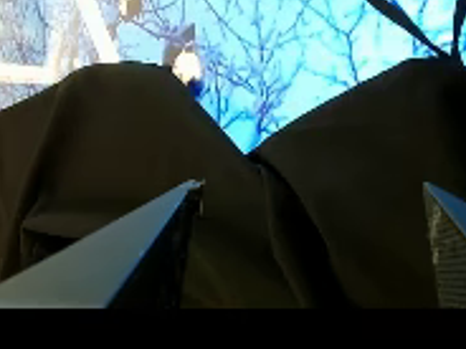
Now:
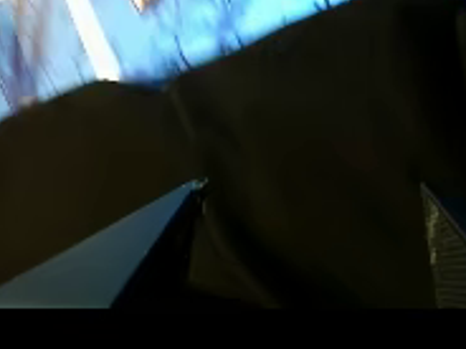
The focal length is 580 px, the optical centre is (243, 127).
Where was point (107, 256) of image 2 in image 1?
on the gripper
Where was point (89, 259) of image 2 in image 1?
on the gripper
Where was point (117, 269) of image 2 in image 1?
on the gripper
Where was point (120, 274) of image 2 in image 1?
on the gripper
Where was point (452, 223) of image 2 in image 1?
on the gripper
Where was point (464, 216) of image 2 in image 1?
on the gripper
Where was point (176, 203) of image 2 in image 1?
on the gripper
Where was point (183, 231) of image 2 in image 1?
on the gripper
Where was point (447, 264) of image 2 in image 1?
on the gripper
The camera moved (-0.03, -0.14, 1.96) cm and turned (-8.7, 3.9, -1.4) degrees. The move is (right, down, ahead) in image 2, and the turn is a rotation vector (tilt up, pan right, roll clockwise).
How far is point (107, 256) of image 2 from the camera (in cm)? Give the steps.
Match in image 1: it moves with the camera, so can't triangulate
Estimated depth ≈ 11.8 cm
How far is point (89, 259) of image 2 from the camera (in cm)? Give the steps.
Match in image 1: it moves with the camera, so can't triangulate
Estimated depth ≈ 11.7 cm
